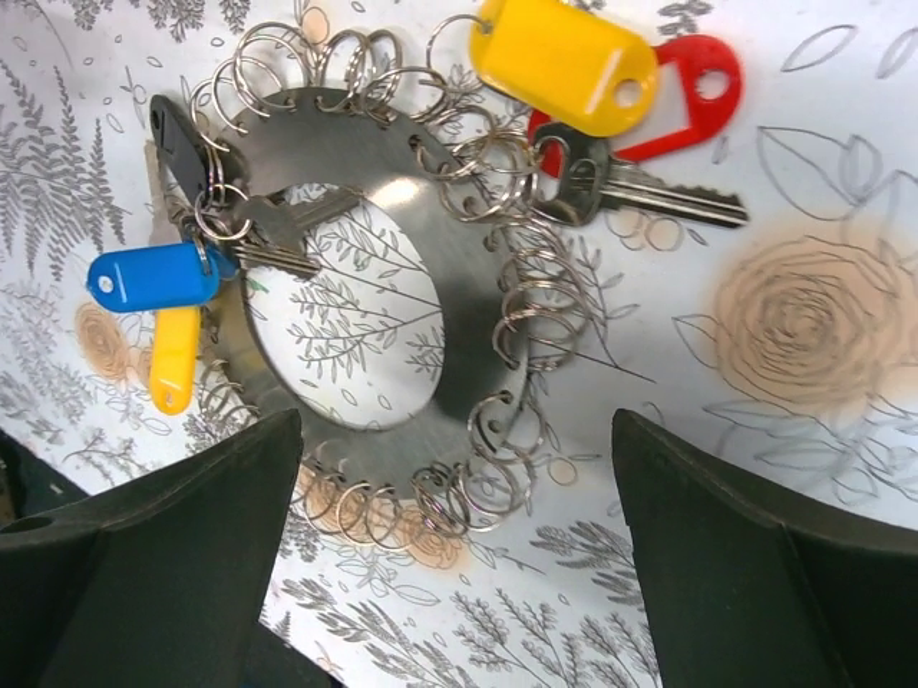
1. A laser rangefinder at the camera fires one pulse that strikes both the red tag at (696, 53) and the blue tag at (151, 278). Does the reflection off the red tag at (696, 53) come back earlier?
Yes.
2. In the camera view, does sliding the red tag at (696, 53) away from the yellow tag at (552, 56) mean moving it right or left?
Right.
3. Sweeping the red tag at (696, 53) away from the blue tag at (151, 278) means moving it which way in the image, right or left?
Right.
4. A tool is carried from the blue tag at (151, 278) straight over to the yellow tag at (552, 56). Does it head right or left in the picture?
Right.
